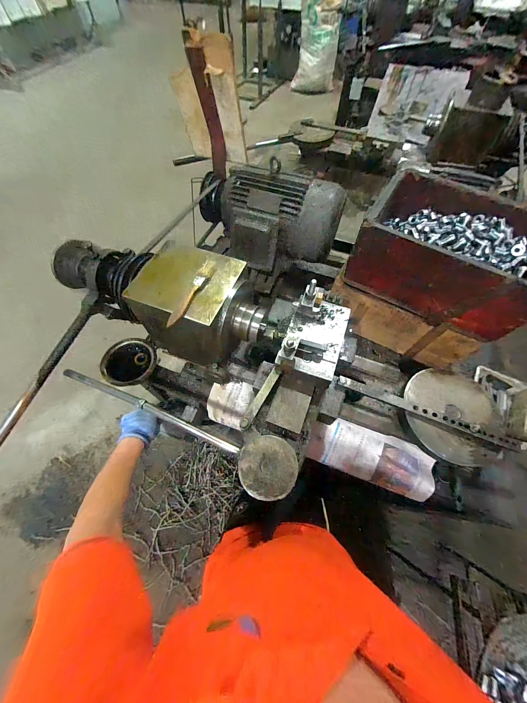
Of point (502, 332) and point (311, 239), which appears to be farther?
point (311, 239)

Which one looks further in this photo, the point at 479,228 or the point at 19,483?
the point at 19,483

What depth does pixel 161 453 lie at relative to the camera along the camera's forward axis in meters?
1.252

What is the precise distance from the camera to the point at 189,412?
0.703m

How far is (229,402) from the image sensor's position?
649 millimetres

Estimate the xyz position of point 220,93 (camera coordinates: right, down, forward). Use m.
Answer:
(-0.113, -0.676, 0.666)

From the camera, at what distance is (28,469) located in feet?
3.862

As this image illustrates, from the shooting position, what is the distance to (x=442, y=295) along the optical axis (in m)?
0.526

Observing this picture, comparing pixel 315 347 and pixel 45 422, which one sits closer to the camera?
pixel 315 347

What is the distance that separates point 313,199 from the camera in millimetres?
607

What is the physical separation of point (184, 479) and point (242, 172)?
121.4 centimetres

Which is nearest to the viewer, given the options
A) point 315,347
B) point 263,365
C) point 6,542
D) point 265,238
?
point 315,347

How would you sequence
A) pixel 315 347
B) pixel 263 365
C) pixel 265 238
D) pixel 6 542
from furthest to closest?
1. pixel 6 542
2. pixel 265 238
3. pixel 263 365
4. pixel 315 347

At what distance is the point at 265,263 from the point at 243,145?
1.410ft

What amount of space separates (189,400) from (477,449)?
25.41 inches

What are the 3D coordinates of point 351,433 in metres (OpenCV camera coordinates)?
(0.203, 0.189, 0.586)

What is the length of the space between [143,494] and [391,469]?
111.4cm

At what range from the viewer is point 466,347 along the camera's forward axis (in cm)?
59.9

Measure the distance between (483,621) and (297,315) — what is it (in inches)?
28.69

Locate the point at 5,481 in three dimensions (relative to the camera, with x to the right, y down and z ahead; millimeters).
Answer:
(-1126, 568, 1106)

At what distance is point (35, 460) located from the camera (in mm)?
1197

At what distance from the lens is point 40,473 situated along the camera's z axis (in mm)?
1215
